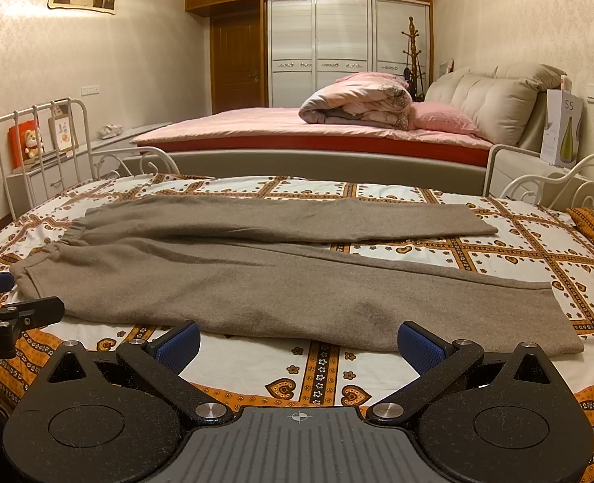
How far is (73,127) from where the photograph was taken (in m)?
1.987

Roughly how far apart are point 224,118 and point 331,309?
176.4 cm

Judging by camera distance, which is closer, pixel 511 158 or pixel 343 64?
pixel 511 158

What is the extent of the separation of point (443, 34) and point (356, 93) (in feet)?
8.581

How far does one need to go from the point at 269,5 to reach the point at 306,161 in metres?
3.532

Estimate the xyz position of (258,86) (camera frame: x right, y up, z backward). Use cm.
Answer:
(-57.6, 228.4, -398.9)

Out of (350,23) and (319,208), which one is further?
(350,23)

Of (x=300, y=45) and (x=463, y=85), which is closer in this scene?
(x=463, y=85)

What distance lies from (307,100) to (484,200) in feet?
3.408

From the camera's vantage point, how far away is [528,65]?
976mm

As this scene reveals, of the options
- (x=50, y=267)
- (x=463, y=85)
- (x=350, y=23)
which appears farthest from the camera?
(x=350, y=23)

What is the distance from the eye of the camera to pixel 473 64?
1944mm

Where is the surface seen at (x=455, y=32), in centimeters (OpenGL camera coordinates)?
(161.5, 216.5, -221.2)

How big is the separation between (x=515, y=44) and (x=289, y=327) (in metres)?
2.135

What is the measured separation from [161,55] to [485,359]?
423.8 cm

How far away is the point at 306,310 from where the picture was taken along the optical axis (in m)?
0.316

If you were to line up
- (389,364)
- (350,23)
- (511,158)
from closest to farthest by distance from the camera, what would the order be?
(389,364), (511,158), (350,23)

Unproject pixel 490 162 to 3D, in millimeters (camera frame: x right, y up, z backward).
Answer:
(865, 360, -1112)

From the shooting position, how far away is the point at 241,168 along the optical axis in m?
1.361

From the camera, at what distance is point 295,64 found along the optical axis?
357.4 centimetres

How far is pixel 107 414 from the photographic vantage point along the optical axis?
46 millimetres

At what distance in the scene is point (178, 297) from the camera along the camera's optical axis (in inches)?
13.21

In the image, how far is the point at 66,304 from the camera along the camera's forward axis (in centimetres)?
31.0
